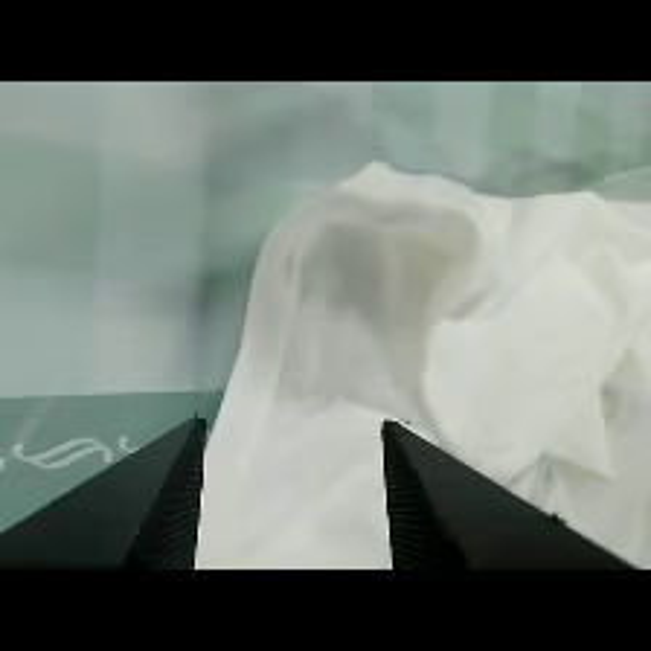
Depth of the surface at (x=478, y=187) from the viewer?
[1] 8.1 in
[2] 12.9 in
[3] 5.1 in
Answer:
[2]
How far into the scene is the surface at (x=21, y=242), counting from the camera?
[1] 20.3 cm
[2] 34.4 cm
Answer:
[1]
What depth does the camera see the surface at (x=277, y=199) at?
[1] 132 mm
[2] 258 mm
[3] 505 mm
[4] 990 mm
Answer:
[2]
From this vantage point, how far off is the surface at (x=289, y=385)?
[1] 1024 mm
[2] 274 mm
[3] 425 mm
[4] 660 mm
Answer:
[2]
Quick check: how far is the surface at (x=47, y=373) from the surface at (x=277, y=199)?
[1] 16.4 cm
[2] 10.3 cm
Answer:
[2]
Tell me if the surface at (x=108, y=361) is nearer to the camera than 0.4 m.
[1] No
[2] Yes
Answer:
[2]
